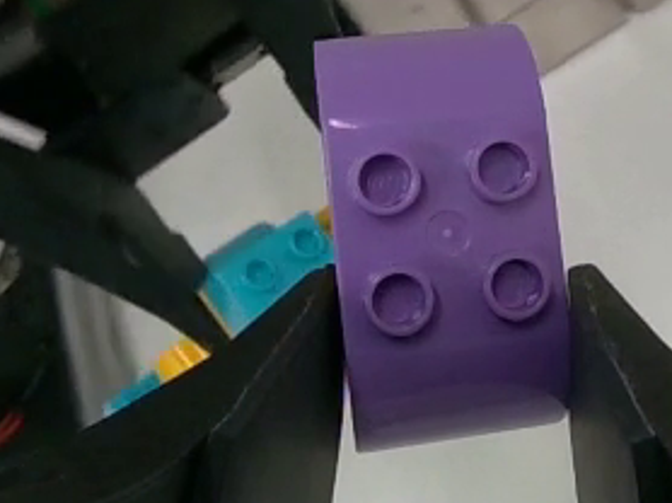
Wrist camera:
- Which is nearer to the camera, would you say: the surface at (x=366, y=267) or the surface at (x=649, y=170)? Answer in a sentence.
- Looking at the surface at (x=366, y=267) and the surface at (x=649, y=170), the camera sits closer to the surface at (x=366, y=267).
- the surface at (x=593, y=136) or the surface at (x=141, y=22) nearer to camera
Answer in a sentence.
- Between the surface at (x=593, y=136) and the surface at (x=141, y=22), the one more in the foreground is the surface at (x=141, y=22).
- Find how much deeper the surface at (x=3, y=187) is than the surface at (x=470, y=431) in this image. Report lengths in centimeters. Answer in a sentence.
- Relative to the surface at (x=470, y=431), the surface at (x=3, y=187) is further back by 10.1 cm.
- Guess how far the surface at (x=487, y=44) is from the lens. Report lengths in centimeters. Answer in a sentence.
- In camera coordinates, the surface at (x=487, y=44) has a depth of 14.1 cm.
- Measure the straight-line distance from the surface at (x=487, y=44) to the surface at (x=3, y=187). Report lengths in centimeters. Answer in a sentence.
- The straight-line distance between the surface at (x=487, y=44) and the surface at (x=3, y=187) is 14.3 cm.
